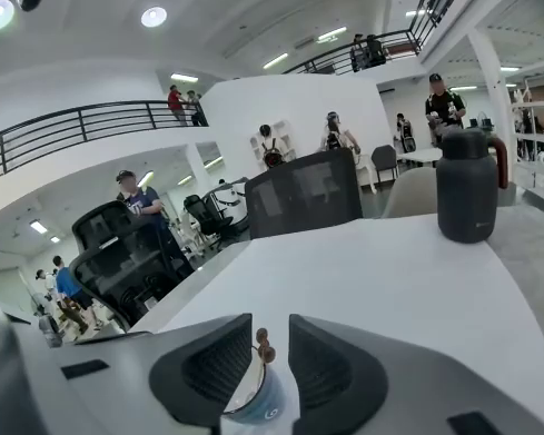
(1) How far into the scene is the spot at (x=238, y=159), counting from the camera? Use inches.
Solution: 150.2 inches
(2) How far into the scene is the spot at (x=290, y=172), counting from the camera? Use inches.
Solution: 24.5 inches
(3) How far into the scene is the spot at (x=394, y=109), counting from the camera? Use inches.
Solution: 127.7 inches
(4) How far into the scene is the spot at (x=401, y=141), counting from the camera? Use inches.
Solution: 136.7 inches
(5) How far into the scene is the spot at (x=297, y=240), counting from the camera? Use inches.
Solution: 20.8 inches
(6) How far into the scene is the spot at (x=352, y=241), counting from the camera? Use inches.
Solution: 15.8 inches
